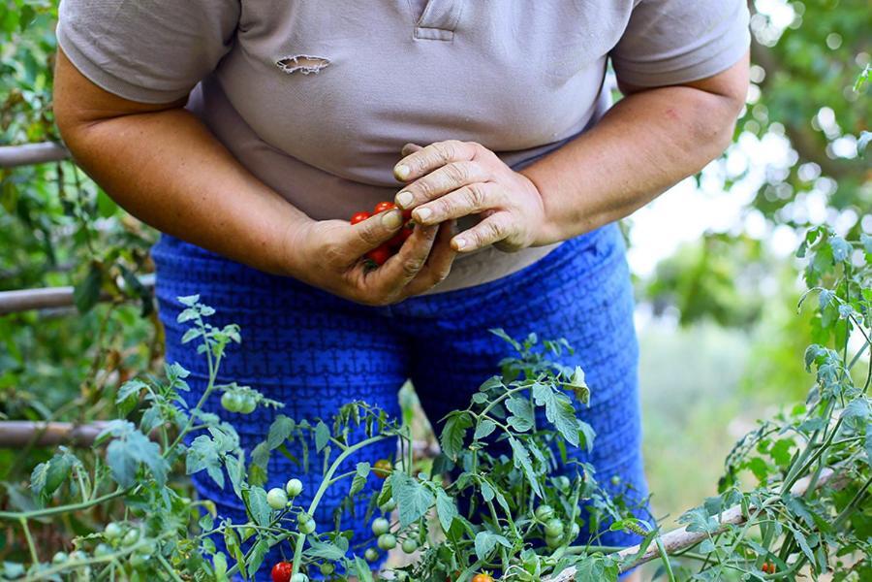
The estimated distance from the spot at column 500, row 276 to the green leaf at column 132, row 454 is 70 centimetres.
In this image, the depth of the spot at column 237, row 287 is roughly 185 centimetres.
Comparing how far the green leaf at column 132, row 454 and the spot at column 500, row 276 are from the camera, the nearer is the green leaf at column 132, row 454.
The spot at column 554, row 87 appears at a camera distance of 171 centimetres.
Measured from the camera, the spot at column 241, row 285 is 185 centimetres away.
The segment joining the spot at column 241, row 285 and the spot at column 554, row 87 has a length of 44 centimetres.
